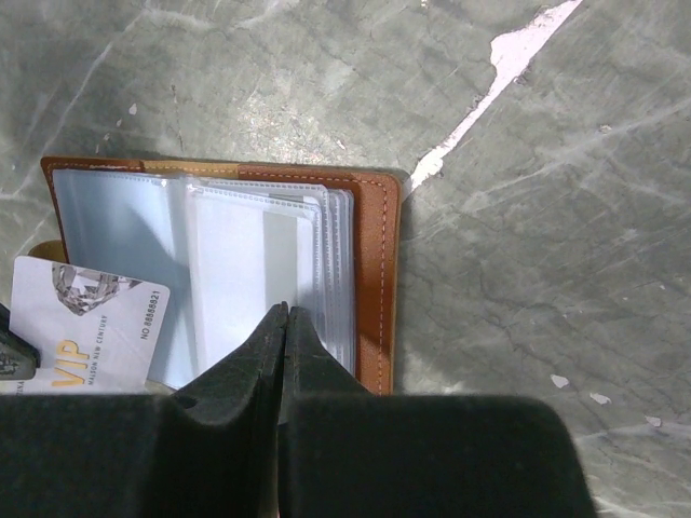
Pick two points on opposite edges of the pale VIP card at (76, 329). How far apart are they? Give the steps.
Real size ≈ 5.4 cm
Endpoints: (10, 324), (156, 336)
Size in the image = √((156 − 10)² + (336 − 324)²) = 146 px
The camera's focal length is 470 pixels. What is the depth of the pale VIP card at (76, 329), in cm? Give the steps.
Distance from the camera = focal length × real size / size in the image = 470 × 5.4 / 146 = 17.4 cm
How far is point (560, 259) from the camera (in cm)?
12.3
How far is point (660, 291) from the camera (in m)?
0.12
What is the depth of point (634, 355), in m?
0.12
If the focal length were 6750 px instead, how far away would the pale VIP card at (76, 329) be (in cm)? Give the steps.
Distance from the camera = focal length × real size / size in the image = 6750 × 5.4 / 146 = 249.7 cm
